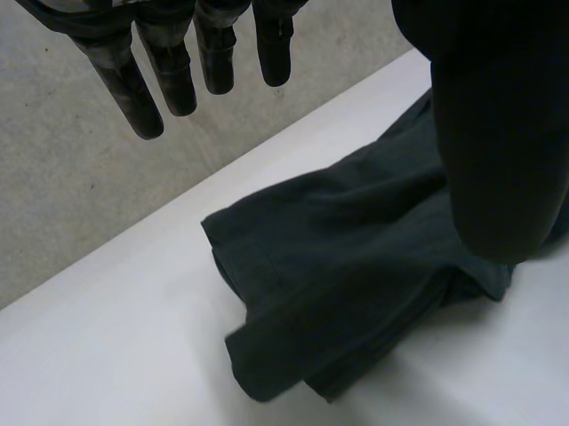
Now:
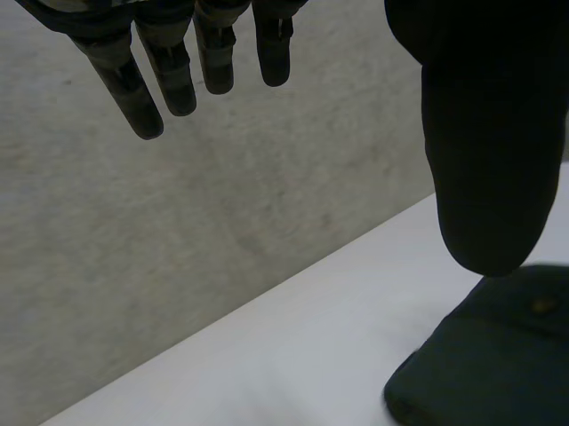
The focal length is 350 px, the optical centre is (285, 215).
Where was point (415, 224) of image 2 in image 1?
[366, 93]
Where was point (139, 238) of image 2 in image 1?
[85, 116]
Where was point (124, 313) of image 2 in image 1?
[84, 193]
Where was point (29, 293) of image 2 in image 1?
out of view
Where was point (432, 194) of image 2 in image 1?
[386, 65]
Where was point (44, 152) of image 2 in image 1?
out of view
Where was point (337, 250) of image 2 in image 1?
[292, 125]
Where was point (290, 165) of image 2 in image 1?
[237, 34]
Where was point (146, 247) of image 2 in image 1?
[95, 126]
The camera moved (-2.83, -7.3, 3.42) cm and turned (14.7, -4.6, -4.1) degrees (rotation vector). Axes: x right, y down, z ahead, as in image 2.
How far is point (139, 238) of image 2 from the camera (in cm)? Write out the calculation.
Match in image 1: (85, 116)
Lens distortion: small
With the camera's turn undone = (85, 116) rotated by (-14.7, 4.6, 4.1) degrees = (132, 198)
Parallax in y = 198 - 238 = -40 px
Pixels from centre = 198 - 215 = -17 px
Depth = (focal length * move down - pixels from centre * move ahead) / parallax = (350 * (-7.3) - (-17) * 3.42) / (-40) = (-2555 - (-58.14)) / (-40) = -2496.86 / (-40) = 62.4 cm
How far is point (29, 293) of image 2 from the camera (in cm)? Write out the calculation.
Match in image 1: out of view, so can't triangulate
Depth by eye ≈ 55.3 cm
